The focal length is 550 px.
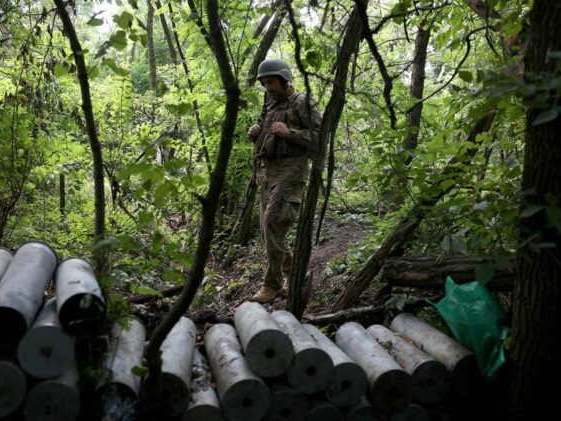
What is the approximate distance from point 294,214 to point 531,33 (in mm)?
3435

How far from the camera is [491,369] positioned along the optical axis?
3.60 meters

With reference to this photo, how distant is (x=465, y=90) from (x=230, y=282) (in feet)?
17.8

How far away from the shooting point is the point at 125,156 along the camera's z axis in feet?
28.4

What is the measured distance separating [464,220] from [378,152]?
0.97 metres

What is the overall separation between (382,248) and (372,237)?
1.96 m

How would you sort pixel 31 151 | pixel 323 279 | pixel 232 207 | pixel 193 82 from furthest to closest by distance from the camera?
pixel 232 207, pixel 193 82, pixel 323 279, pixel 31 151

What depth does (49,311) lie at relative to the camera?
10.0ft

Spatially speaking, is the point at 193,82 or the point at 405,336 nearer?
the point at 405,336

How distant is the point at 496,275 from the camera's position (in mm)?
4108

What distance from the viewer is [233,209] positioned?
1090 centimetres

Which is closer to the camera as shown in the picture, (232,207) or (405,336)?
(405,336)

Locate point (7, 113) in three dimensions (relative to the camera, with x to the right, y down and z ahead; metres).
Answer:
(-2.94, -1.05, 5.71)

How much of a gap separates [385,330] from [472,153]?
6.47 ft

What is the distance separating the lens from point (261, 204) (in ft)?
21.5

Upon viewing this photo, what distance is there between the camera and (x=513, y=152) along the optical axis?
5.57 m

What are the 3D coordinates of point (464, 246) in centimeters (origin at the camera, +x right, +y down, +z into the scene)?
(125, 24, 381)

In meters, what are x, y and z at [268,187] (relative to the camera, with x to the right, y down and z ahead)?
(-0.14, -0.27, 6.31)

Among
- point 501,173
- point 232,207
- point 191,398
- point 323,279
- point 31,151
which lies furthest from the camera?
point 232,207

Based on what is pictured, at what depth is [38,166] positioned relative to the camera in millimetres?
6298

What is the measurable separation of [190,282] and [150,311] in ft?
5.51

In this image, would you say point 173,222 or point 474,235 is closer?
point 474,235

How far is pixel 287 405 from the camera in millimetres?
3406
